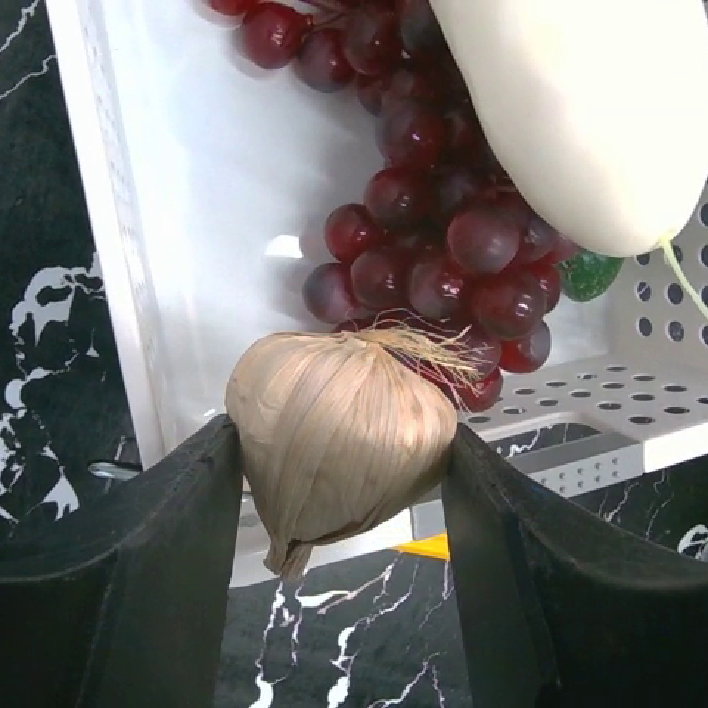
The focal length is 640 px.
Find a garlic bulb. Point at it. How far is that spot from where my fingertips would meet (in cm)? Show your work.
Where the fingertips would meet: pixel (341, 436), depth ≈ 14.9 cm
Garlic bulb: pixel (347, 427), depth ≈ 11.7 cm
Ahead = object depth - fingertip depth = 11.7 - 14.9 = -3.2 cm
Right of the fingertips ≈ 0.2 cm
Down from the fingertips ≈ -0.6 cm
Distance = √(ahead² + right² + down²) = √((-3.2)² + 0.2² + (-0.6)²) = 3.3 cm
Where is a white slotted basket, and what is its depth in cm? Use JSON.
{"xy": [221, 154], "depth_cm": 21.9}
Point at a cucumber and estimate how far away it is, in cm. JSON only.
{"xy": [590, 272], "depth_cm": 23.6}
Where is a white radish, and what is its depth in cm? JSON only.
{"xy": [590, 77], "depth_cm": 13.4}
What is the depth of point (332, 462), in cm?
11.7
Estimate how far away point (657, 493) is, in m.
0.311
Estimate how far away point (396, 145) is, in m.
0.192
